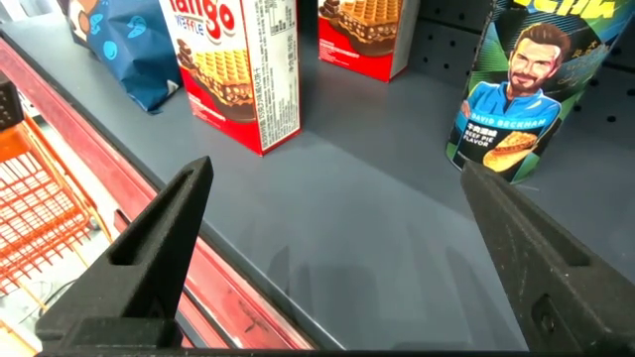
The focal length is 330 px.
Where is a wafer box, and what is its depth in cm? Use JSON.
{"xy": [234, 35], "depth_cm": 23.1}
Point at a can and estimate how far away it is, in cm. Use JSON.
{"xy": [548, 39], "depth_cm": 19.1}
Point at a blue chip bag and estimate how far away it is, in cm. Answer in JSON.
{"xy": [117, 26], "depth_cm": 30.7}
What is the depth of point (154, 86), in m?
0.33
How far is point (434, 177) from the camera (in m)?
0.27
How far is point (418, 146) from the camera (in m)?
0.30
